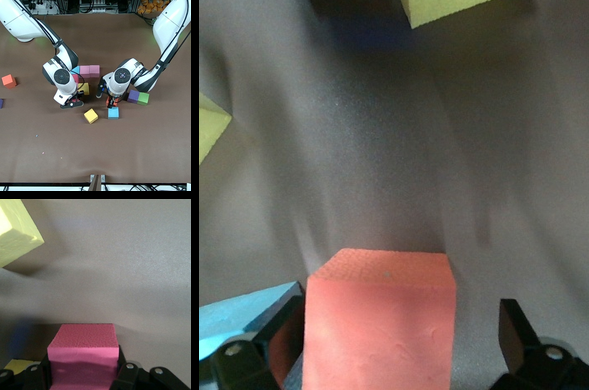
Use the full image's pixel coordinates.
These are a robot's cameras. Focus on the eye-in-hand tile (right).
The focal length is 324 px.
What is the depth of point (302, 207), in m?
0.184
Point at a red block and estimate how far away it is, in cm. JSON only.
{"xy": [381, 319], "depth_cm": 12.7}
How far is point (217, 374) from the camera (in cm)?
9.5
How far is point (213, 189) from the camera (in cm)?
18.3
